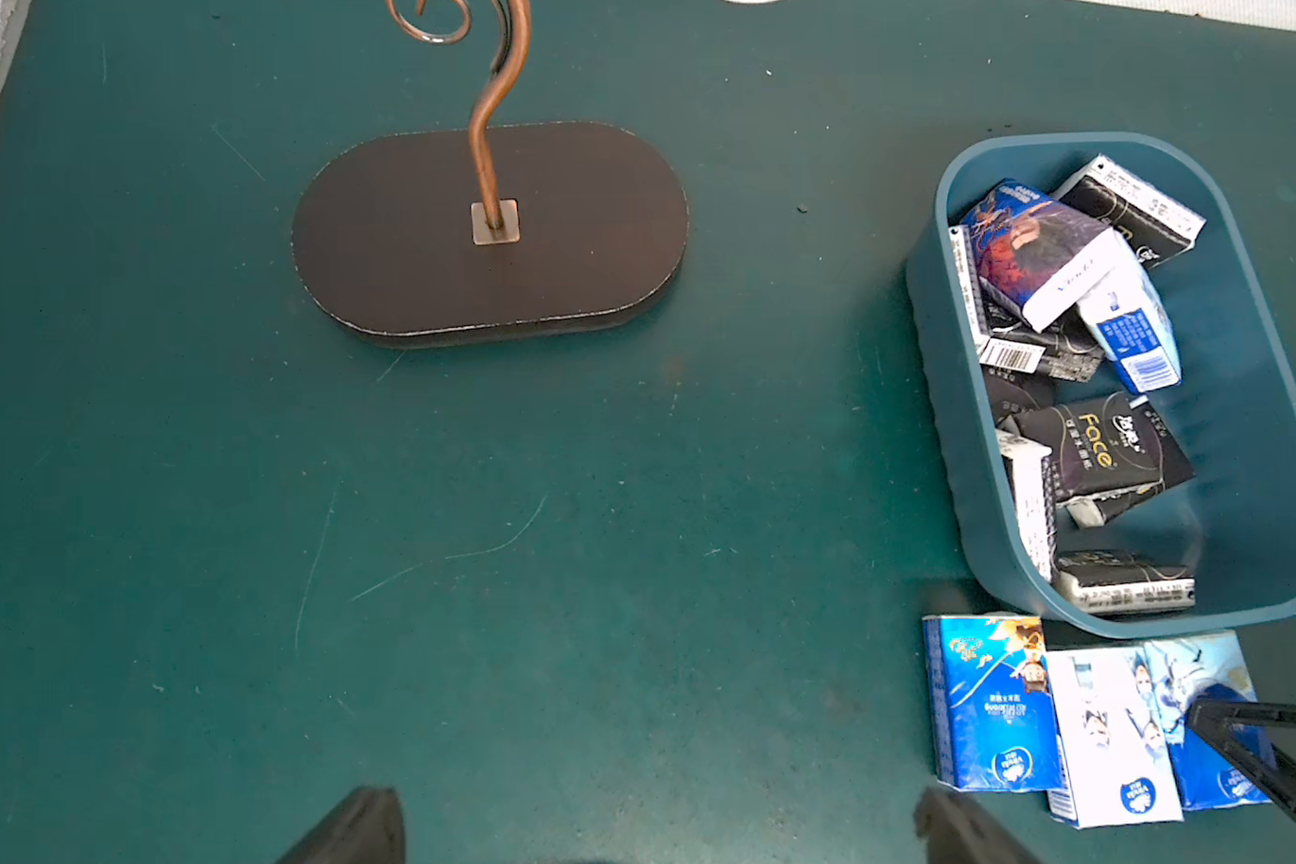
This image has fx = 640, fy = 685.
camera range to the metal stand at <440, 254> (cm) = 35
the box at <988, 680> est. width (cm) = 6
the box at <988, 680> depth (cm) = 30
